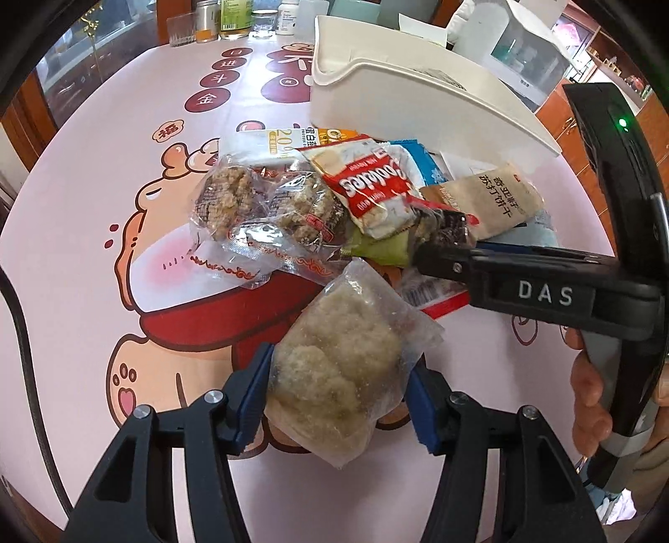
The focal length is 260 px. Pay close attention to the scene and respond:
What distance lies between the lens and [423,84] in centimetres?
15.2

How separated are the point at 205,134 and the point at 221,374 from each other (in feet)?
0.680

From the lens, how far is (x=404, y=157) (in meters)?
0.190

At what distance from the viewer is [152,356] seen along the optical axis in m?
0.120

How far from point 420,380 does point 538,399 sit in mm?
180

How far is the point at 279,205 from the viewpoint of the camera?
0.141 meters

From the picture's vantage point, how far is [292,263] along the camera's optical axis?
138mm

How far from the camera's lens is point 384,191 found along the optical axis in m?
0.142

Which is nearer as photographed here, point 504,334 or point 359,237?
point 359,237

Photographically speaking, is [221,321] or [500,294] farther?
[221,321]

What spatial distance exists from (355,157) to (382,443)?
0.174 meters

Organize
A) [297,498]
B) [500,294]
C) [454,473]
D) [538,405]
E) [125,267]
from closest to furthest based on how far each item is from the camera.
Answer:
[454,473] < [500,294] < [297,498] < [125,267] < [538,405]

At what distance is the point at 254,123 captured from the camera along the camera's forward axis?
204mm

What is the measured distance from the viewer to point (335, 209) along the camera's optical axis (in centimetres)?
14.0

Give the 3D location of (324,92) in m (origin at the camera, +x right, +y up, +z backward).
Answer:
(-0.007, 0.154, -0.166)

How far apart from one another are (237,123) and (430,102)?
0.179m

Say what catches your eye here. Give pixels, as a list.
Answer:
- pink cartoon tablecloth (84,250)

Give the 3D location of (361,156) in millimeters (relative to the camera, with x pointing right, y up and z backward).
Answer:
(18, 80, -148)
